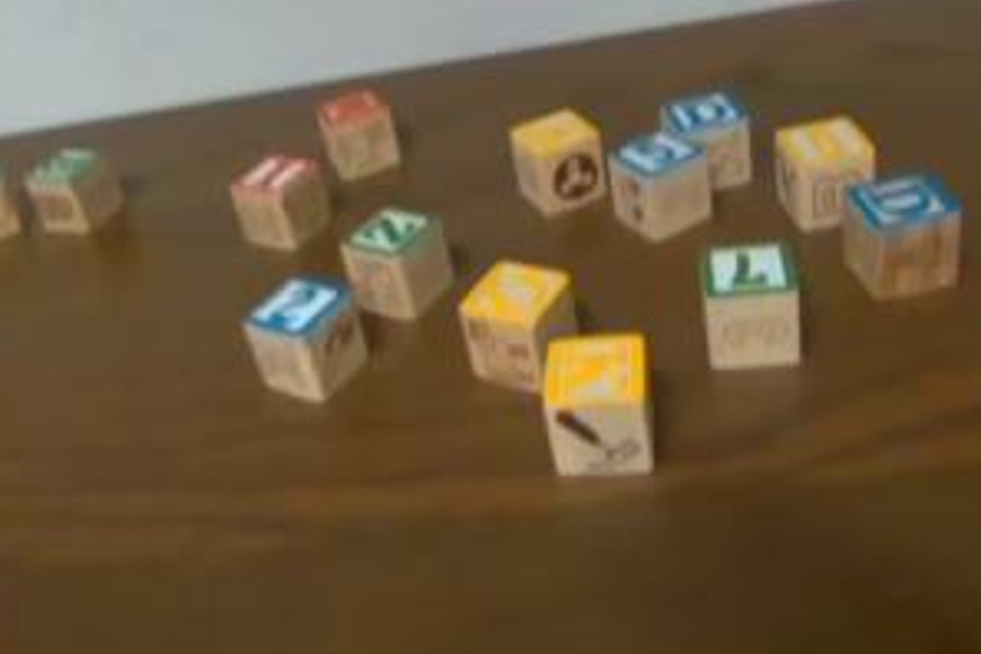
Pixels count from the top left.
What gripper opening do I need for the block @ [302, 325]? [millimeters] A rough figure will do. My estimate is 39 millimetres.
Find the distance between the block @ [302, 325] and the camera. [millimeters] A rough figure will do. Roughly 373 millimetres from the viewpoint.
What distance separates the yellow cube @ [520, 305] from the camera? [millimeters] A rough figure will do. About 361 millimetres from the camera.
